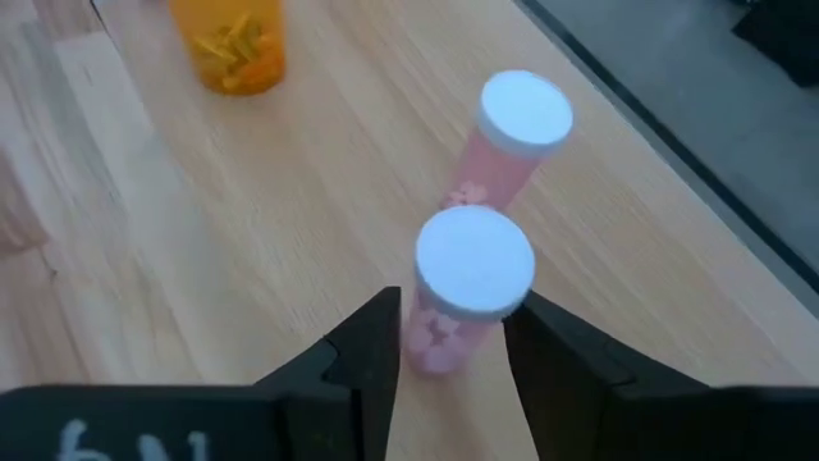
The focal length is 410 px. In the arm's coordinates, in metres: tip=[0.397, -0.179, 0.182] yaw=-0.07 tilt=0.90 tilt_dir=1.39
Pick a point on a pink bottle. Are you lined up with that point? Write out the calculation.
Pink bottle: pixel (463, 295)
Going straight down, the gripper lands at: (455, 302)
Error right in the image: about -0.004 m
Error up in the image: about -0.007 m
Image right, in the arm's axes = (cos(yaw), sin(yaw)) = (cos(-0.07), sin(-0.07)) = (0.998, -0.070)
Image up, in the arm's axes = (-sin(yaw), cos(yaw)) = (0.070, 0.998)
Move = error right * image right + error up * image up = -0.004 * (0.998, -0.070) + (-0.007) * (0.070, 0.998) = (-0.004, -0.007) m
New position = tip + move = (0.397, -0.179) + (-0.004, -0.007) = (0.393, -0.186) m
Distance to move = sqrt((-0.004)^2 + (-0.007)^2) = 0.008 m
Lined up (within 0.02 m)? 0.008 < 0.02, so yes
